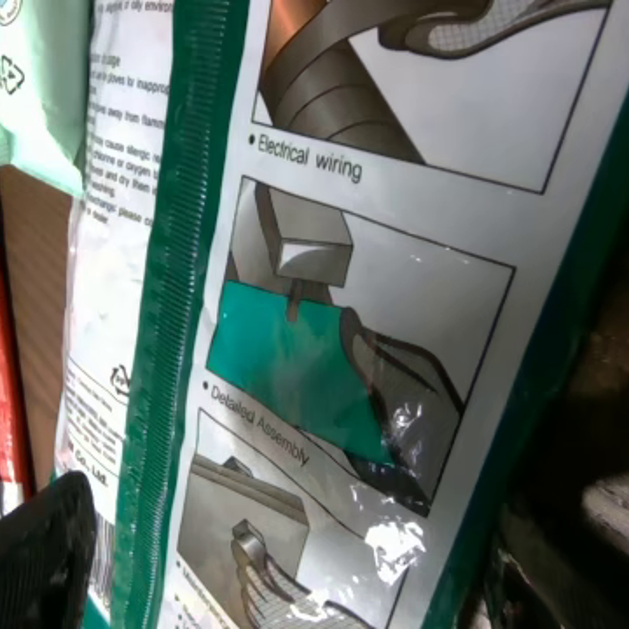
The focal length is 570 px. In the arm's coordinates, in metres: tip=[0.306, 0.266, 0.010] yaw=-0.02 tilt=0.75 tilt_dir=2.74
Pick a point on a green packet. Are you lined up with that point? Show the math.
Green packet: at (6, 44)
Going straight down, the gripper lands at: (358, 471)
Gap right in the image ≈ -0.090 m
Gap up in the image ≈ 0.092 m
Image right, in the arm's axes = (cos(yaw), sin(yaw)) = (cos(-0.02), sin(-0.02)) = (1.000, -0.020)
Image up, in the arm's axes = (-sin(yaw), cos(yaw)) = (0.020, 1.000)
Move = gap right * image right + gap up * image up = -0.090 * (1.000, -0.020) + 0.092 * (0.020, 1.000) = (-0.088, 0.094) m
Target = tip + move = (0.306, 0.266) + (-0.088, 0.094) = (0.218, 0.360) m
Length of the move = sqrt((-0.088)^2 + 0.094^2) = 0.129 m
Lined up (within 0.02 m)? 0.129 >= 0.02, so no
